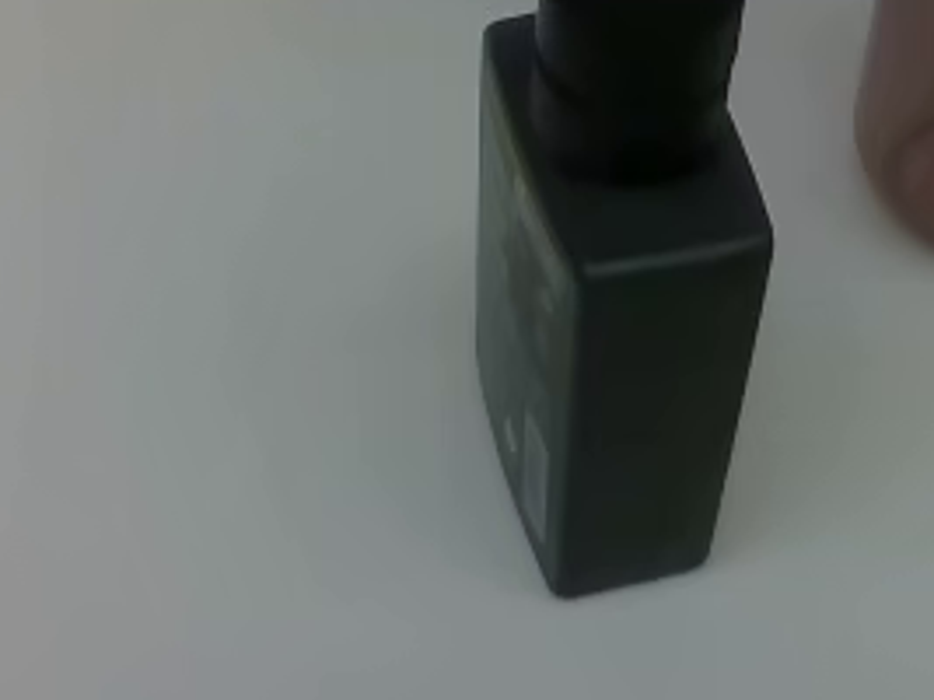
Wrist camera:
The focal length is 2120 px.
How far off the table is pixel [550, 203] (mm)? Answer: Around 98 millimetres
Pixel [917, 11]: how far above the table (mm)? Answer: Around 66 millimetres
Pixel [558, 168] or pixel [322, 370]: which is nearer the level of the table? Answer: Pixel [322, 370]
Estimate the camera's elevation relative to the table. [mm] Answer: Around 359 millimetres
